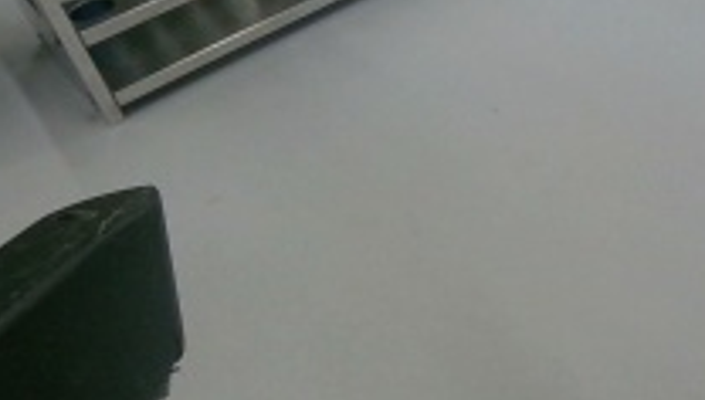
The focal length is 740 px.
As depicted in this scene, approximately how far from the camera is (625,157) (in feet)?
0.832

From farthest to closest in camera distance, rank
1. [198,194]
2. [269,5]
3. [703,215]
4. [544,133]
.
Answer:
[269,5] → [198,194] → [544,133] → [703,215]

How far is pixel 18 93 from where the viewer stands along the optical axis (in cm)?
37.8

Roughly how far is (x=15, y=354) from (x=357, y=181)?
214 mm

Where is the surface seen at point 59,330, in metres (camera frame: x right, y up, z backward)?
(-0.026, -0.012, -0.071)

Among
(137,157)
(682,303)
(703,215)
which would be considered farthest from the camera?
(137,157)

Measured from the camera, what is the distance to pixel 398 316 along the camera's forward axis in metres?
0.227

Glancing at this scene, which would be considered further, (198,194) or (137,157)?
(137,157)

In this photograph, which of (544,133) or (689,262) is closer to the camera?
(689,262)

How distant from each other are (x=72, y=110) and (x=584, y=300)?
0.816 ft

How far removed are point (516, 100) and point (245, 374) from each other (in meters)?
0.149

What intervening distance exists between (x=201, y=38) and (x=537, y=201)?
0.579 ft

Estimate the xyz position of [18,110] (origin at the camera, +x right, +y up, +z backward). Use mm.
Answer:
(-148, 40, -366)

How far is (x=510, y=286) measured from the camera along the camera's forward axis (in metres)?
0.225

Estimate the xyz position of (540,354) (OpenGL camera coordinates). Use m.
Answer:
(0.054, -0.044, -0.204)

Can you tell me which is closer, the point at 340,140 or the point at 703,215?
the point at 703,215

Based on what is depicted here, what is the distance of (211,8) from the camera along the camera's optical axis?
34.7cm

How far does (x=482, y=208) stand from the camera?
0.252m

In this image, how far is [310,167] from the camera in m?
0.289

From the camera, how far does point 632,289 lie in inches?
8.36

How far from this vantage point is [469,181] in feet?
0.864

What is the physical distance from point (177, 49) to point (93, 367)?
0.933ft

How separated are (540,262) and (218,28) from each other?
19.3 cm
